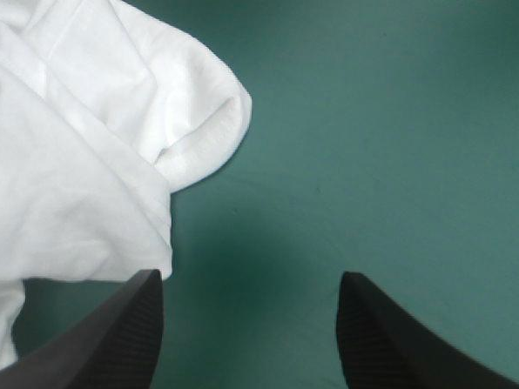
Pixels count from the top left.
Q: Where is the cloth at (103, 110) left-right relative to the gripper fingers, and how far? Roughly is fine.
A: left: 8 cm
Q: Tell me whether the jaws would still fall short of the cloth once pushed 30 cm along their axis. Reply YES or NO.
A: NO
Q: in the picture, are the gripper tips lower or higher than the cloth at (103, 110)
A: lower
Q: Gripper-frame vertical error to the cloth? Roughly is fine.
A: up: 3 cm
